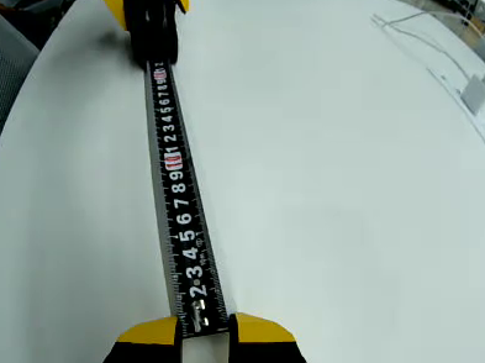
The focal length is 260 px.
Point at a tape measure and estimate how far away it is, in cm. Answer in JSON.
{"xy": [191, 268], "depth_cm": 12.9}
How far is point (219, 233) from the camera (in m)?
0.147
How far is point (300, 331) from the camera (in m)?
0.117
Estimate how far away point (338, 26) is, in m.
0.280
